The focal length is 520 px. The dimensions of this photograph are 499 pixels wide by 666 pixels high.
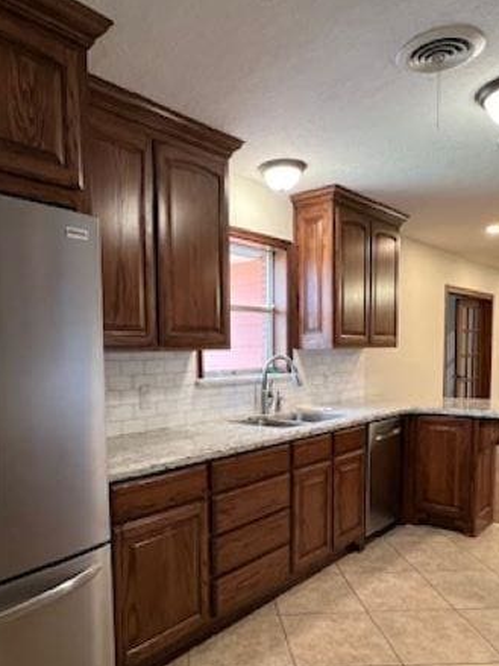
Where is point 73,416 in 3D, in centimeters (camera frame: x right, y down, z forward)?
(-55, 27, 156)

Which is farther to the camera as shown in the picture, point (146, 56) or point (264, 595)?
point (264, 595)

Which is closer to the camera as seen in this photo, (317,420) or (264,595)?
(264,595)

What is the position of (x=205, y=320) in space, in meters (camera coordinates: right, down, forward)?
(-0.23, -0.04, 2.67)

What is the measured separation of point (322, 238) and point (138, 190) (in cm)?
173

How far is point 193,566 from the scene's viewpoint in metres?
2.17

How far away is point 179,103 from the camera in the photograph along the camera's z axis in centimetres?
250

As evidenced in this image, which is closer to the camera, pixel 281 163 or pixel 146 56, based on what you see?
pixel 146 56

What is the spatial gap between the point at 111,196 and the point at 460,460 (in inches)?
117

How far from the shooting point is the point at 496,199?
431 centimetres

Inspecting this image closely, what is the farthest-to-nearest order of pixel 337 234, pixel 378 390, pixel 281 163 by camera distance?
pixel 378 390
pixel 337 234
pixel 281 163

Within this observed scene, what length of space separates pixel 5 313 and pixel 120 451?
1022 mm

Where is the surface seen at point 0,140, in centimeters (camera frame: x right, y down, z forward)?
(-72, -54, 153)

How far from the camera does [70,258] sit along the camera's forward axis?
62.9 inches

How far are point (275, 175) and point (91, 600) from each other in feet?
8.14

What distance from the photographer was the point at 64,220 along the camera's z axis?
1.59 metres

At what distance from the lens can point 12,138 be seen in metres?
1.56

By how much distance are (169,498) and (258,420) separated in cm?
123

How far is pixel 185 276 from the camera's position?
2578 millimetres

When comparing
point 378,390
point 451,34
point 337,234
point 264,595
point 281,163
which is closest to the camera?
point 451,34

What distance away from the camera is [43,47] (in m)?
1.69

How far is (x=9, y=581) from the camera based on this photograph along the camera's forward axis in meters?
1.36

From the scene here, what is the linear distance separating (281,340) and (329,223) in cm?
86
